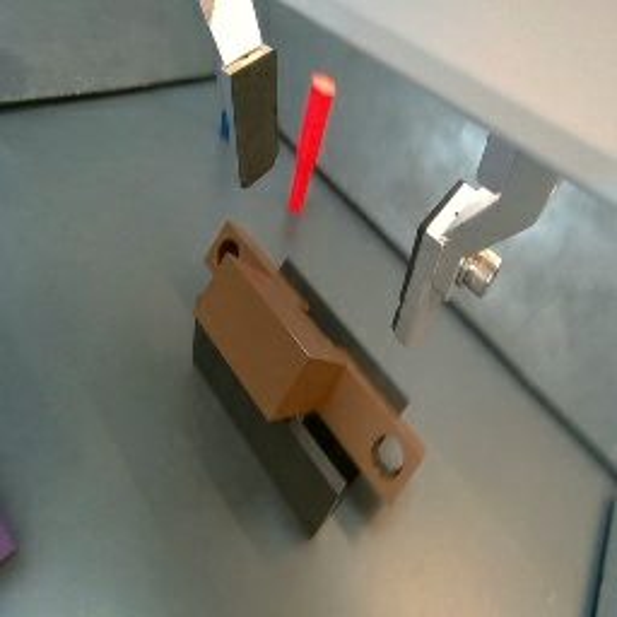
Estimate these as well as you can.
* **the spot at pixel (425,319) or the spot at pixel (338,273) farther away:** the spot at pixel (338,273)
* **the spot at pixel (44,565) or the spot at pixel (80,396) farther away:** the spot at pixel (80,396)
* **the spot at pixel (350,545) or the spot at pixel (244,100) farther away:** the spot at pixel (350,545)
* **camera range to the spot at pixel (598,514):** 29.0 cm
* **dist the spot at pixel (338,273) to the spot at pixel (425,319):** 23.3 cm
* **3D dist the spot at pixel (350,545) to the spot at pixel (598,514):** 21.1 cm
